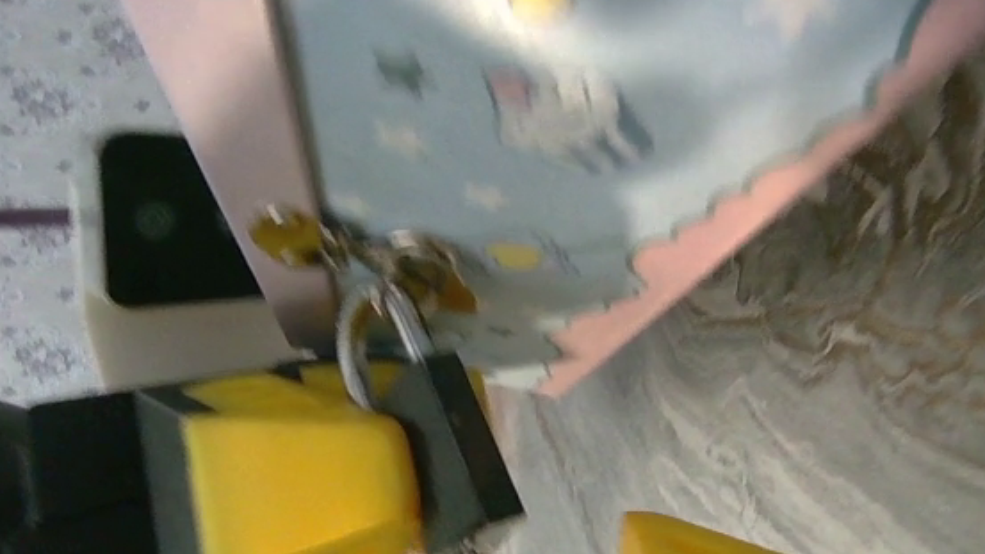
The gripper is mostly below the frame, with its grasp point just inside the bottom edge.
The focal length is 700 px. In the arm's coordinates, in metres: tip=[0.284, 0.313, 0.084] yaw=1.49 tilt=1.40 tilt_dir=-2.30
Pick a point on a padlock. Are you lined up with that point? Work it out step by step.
Padlock: pixel (471, 501)
Where the gripper would land if it went straight down: (945, 525)
Error right in the picture ≈ -0.004 m
Error up in the picture ≈ 0.007 m
Picture right, in the arm's axes = (cos(yaw), sin(yaw)) = (cos(1.49), sin(1.49)) = (0.081, 0.997)
Picture up, in the arm's axes = (-sin(yaw), cos(yaw)) = (-0.997, 0.081)
Move = error right × picture right + error up × picture up = -0.004 × (0.081, 0.997) + 0.007 × (-0.997, 0.081) = (-0.007, -0.003) m
Goal = tip + move = (0.284, 0.313) + (-0.007, -0.003) = (0.277, 0.310) m
Length of the move = √((-0.007)² + (-0.003)²) = 0.008 m
Lined up (within 0.02 m)? 0.008 < 0.02, so yes
